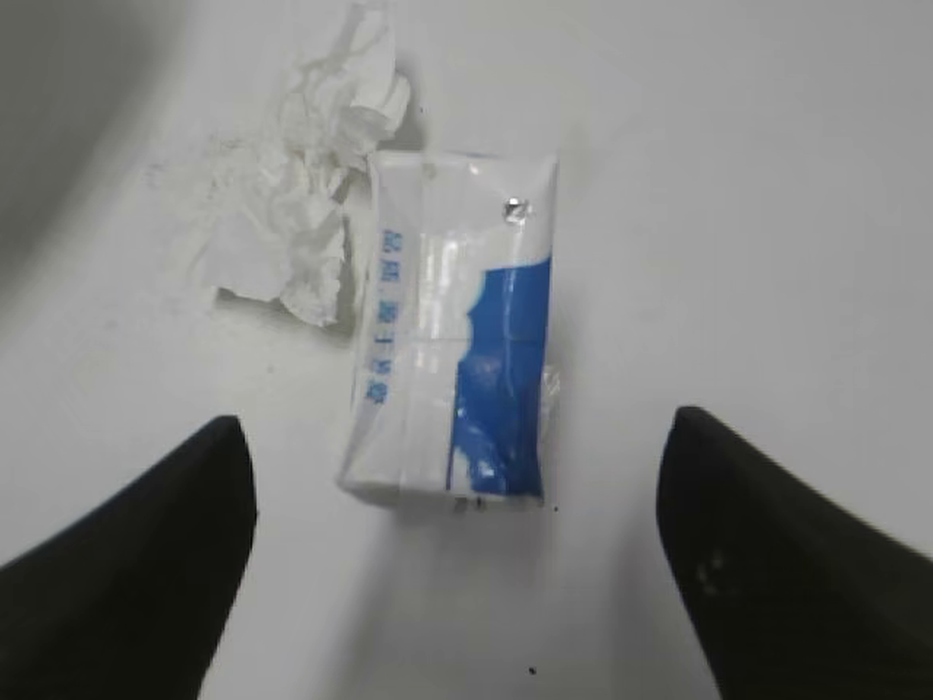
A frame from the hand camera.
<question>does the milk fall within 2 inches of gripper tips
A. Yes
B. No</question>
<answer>A</answer>
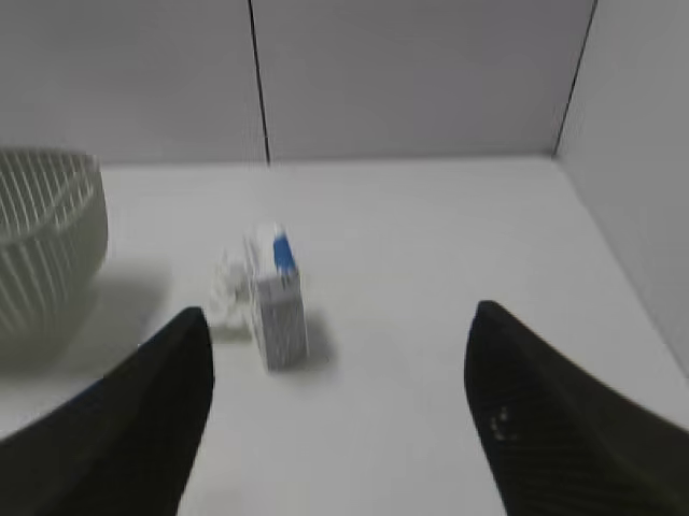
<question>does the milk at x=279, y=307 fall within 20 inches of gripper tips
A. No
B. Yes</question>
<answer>B</answer>
